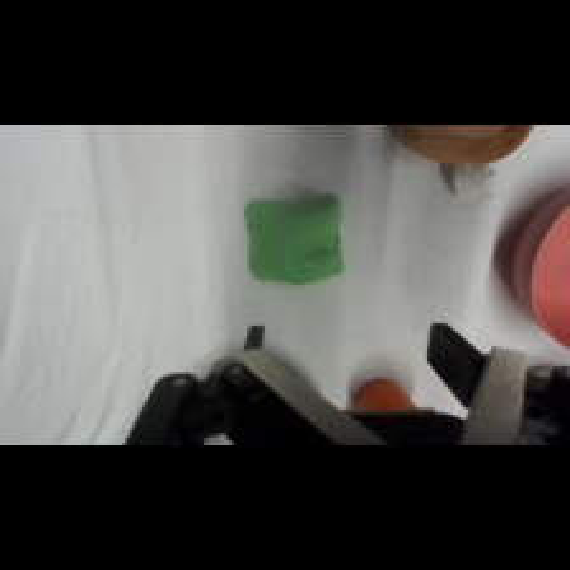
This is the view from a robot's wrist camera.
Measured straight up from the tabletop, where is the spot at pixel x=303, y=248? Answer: 2.9 cm.
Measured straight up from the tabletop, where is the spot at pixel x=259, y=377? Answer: 23.8 cm.
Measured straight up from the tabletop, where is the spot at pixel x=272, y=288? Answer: 0.0 cm.
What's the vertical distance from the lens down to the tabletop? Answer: 32.5 cm.
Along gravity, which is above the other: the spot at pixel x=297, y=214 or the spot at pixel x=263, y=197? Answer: The spot at pixel x=297, y=214.
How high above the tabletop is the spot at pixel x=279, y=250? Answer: 3.0 cm.
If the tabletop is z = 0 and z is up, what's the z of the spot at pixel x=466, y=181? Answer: 4.0 cm.
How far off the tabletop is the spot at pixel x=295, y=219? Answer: 3.3 cm.
